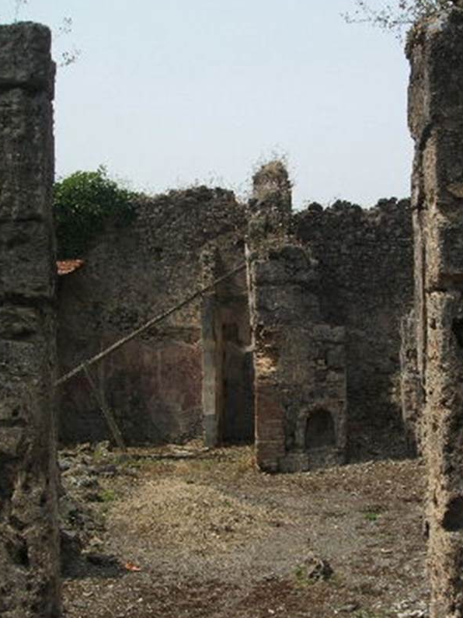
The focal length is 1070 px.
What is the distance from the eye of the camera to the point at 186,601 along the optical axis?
8.15 metres

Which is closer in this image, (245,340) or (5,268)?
(5,268)

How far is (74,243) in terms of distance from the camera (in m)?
19.7

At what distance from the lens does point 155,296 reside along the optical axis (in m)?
19.5

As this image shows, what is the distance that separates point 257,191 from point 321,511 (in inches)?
274

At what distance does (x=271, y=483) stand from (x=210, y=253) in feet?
18.4

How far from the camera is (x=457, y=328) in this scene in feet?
18.9

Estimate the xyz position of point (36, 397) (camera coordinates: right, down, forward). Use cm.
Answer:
(-101, 46, 551)

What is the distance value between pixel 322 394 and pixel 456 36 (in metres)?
10.4

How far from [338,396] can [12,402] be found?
10.7 meters

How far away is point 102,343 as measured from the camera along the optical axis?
1943 cm

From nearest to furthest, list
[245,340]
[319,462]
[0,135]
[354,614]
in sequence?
[0,135]
[354,614]
[319,462]
[245,340]

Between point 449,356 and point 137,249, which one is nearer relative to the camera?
point 449,356

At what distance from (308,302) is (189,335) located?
3799mm

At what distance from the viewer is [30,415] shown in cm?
549

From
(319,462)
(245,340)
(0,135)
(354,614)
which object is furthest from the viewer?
(245,340)

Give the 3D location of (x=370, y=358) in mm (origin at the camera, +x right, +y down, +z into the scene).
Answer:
(2304, 821, 17590)

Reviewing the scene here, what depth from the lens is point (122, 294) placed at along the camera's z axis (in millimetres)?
19547

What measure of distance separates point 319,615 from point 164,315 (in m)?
9.61

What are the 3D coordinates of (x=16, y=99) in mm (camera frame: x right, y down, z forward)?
(-1107, -1077, 5509)

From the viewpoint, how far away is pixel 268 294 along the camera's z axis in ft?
51.8

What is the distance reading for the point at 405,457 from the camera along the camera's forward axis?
16.4m
